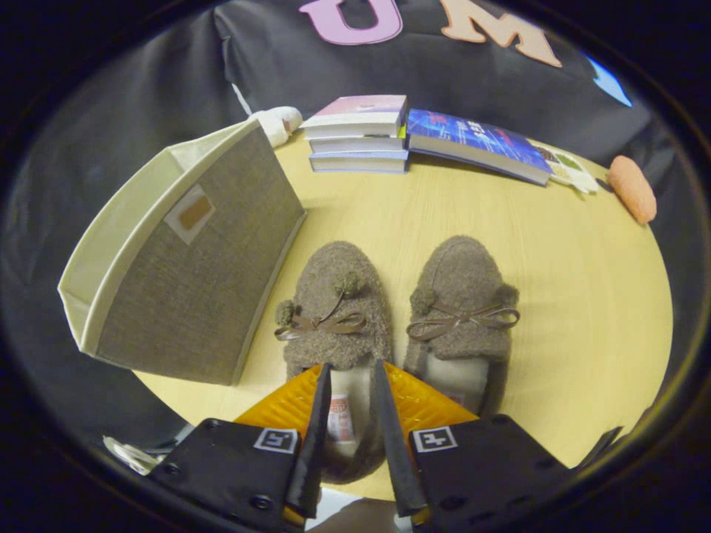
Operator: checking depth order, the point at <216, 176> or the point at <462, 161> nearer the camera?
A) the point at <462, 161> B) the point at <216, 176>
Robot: B)
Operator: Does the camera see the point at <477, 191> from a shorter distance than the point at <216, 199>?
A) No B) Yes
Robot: A)
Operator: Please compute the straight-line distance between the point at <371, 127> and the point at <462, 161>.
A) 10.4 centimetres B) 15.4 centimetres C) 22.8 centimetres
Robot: B)
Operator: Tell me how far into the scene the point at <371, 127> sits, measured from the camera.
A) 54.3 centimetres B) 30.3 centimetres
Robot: B)
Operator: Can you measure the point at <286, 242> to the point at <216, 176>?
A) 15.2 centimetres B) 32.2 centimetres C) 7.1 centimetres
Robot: A)
